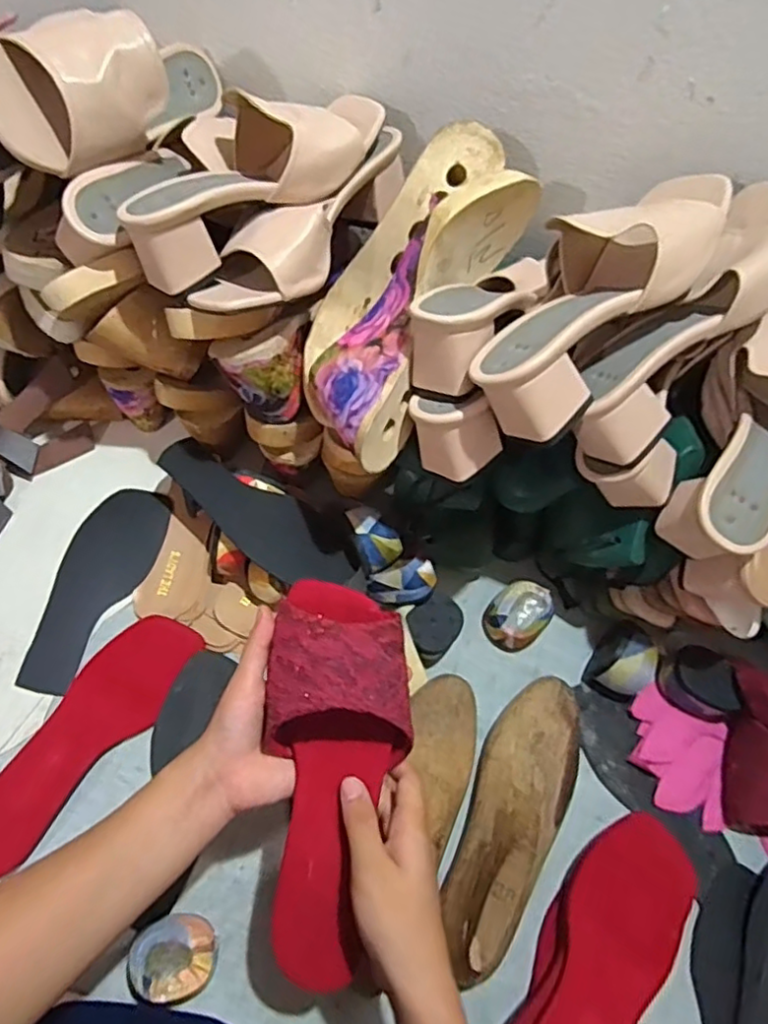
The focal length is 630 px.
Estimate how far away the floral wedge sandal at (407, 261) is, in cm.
49.5
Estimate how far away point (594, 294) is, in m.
0.396
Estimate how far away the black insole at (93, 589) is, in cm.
59.5
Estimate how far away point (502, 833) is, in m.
0.458
